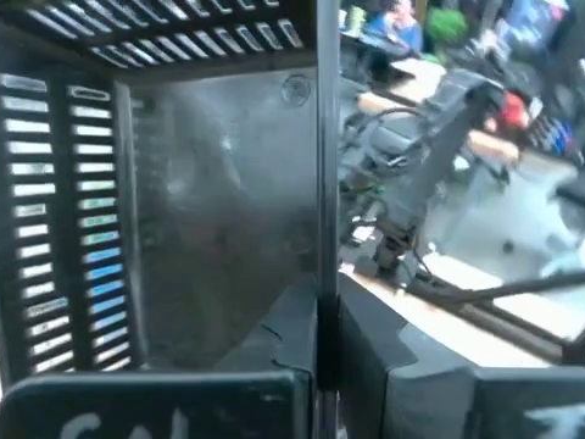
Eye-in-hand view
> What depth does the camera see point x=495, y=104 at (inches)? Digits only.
25.1
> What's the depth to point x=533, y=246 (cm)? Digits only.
216.5
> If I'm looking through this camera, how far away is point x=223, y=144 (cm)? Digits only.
16.4
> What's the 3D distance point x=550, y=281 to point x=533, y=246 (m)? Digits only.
1.773
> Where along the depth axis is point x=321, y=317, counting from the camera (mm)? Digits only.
89
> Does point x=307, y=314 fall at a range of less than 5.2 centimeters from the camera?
No.
